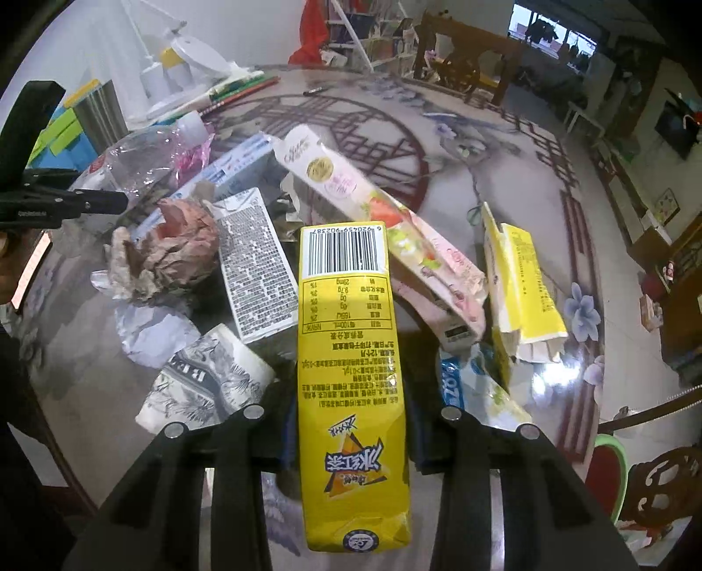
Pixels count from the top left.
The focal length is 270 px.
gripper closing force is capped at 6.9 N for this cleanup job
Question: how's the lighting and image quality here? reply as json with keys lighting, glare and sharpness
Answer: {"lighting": "indoor, fairly even, with a bright window at the back", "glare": "bright reflection on the right side of the tabletop", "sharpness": "a bit soft, but the main objects are clear"}

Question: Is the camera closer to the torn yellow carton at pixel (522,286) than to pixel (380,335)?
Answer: no

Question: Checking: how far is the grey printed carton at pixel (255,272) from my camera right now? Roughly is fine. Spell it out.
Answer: fourteen centimetres

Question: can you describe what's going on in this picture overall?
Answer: a gripper is holding a drink carton over a round, patterned table covered in used packaging and crumpled paper. there's also a clear plastic bottle on the left, and another gripper reaching in from that side. behind the table you can see a home interior with wooden chairs, shelves and a window.

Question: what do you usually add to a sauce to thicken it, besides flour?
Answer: cornstarch mixed with cold water

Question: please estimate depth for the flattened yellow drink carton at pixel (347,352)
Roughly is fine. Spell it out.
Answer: nine centimetres

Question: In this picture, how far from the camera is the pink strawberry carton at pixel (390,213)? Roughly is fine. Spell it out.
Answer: thirteen centimetres

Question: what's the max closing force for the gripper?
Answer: 6.9 N

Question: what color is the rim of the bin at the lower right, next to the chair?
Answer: the rim is light green.

